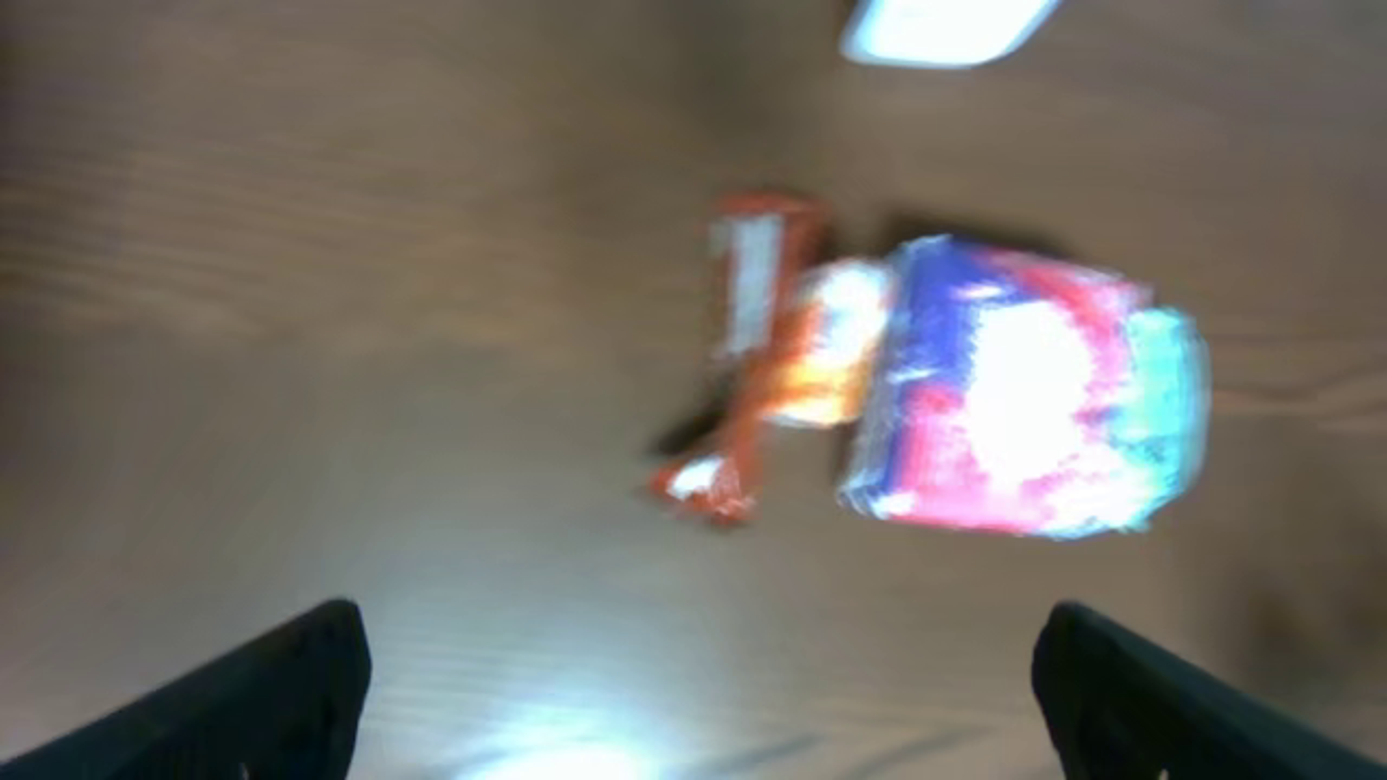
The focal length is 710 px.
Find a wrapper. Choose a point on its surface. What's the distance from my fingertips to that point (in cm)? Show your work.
Where the fingertips would meet: pixel (692, 640), depth ≈ 9.5 cm
Wrapper: pixel (1032, 430), depth ≈ 32.7 cm
Ahead = object depth − fingertip depth = 32.7 − 9.5 = 23.2 cm
Right of the fingertips ≈ 15.6 cm
Down from the fingertips ≈ -1.6 cm
Distance = √(ahead² + right² + down²) = √(23.2² + 15.6² + (-1.6)²) = 28.0 cm
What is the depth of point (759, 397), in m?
0.330
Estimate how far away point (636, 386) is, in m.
0.356
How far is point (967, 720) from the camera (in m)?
0.381
